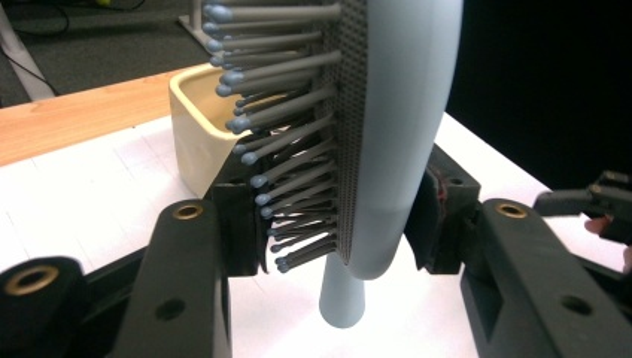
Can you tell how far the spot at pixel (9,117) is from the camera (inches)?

about 13 inches

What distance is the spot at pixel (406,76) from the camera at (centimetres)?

about 6 centimetres

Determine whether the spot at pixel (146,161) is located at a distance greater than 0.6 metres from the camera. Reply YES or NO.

NO

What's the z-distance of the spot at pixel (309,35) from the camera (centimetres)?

about 7 centimetres

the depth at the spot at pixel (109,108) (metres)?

about 0.37 metres

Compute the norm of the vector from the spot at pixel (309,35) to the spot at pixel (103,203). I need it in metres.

about 0.28 metres

